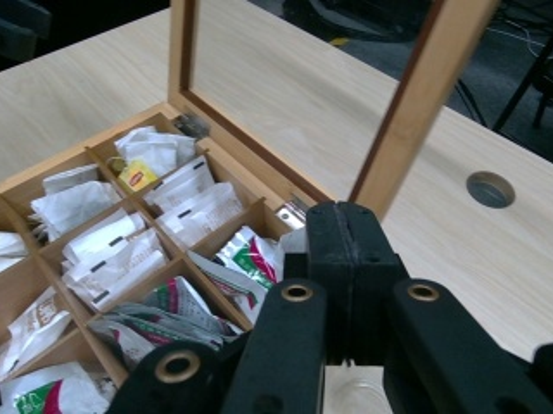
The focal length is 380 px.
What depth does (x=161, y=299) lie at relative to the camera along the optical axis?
9.20 inches

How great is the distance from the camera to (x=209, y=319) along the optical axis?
22.3 centimetres

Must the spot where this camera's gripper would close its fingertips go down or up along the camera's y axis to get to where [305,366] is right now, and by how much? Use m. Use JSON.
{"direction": "down", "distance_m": 0.016}

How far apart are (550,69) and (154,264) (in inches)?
40.85

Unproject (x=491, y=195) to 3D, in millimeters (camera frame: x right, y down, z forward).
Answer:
(223, -12, 372)

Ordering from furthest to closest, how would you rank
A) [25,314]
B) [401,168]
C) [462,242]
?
[462,242]
[25,314]
[401,168]

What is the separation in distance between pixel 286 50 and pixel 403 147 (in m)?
0.301

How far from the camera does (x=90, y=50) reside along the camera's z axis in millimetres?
538

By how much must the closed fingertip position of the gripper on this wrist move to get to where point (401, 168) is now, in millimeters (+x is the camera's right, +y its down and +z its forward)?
(52, -28, 90)

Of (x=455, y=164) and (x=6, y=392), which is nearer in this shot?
(x=6, y=392)

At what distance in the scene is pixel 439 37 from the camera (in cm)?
16.4

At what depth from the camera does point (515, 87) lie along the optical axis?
1.467m

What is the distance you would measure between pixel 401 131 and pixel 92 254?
0.220 meters

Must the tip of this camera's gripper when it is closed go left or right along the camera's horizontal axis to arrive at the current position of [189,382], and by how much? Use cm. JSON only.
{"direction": "left", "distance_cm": 2.9}

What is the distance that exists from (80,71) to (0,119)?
112mm

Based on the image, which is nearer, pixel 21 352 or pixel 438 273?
pixel 21 352

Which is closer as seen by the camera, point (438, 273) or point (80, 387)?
point (80, 387)

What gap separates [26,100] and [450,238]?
50.9cm

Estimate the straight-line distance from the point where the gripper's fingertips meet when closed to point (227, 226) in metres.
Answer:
0.164

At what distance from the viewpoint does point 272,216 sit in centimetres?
27.7

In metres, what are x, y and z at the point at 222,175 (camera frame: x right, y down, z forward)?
(-0.043, -0.026, 0.306)

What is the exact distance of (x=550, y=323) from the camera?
0.947ft

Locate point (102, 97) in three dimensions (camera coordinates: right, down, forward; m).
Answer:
(-0.212, -0.135, 0.475)

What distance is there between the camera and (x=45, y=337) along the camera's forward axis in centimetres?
23.9

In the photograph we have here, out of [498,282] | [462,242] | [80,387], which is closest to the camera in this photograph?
[80,387]

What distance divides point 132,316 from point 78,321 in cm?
3.2

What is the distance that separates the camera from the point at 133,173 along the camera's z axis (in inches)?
12.33
